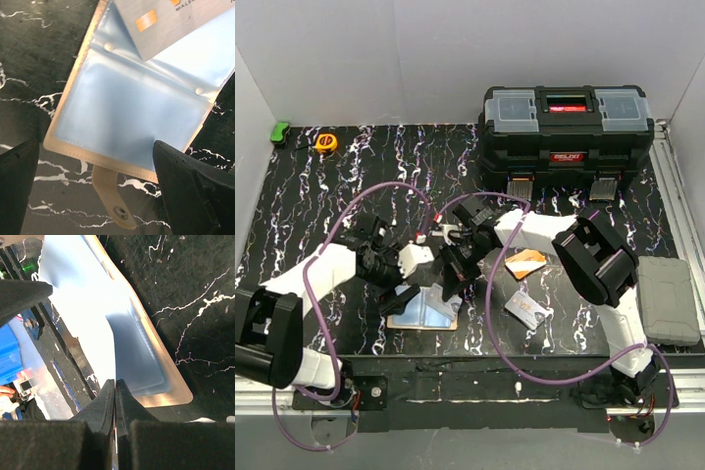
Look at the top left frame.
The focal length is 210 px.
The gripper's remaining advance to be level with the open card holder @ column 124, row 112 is 1.7 cm.
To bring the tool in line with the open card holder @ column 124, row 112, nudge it right.
